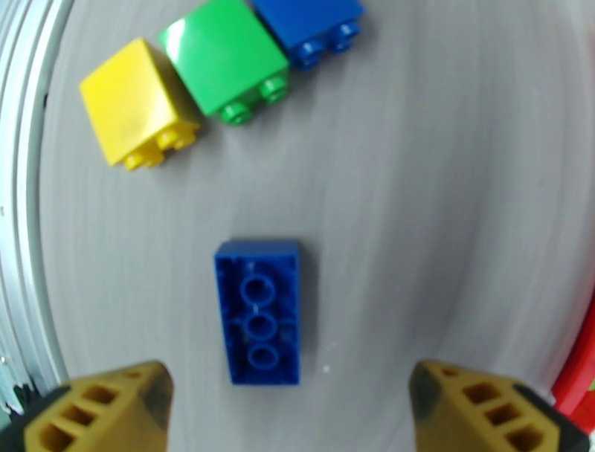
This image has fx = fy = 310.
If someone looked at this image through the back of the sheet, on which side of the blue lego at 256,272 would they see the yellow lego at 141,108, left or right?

right

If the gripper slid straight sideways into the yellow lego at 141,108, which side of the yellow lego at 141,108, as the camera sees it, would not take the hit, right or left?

left

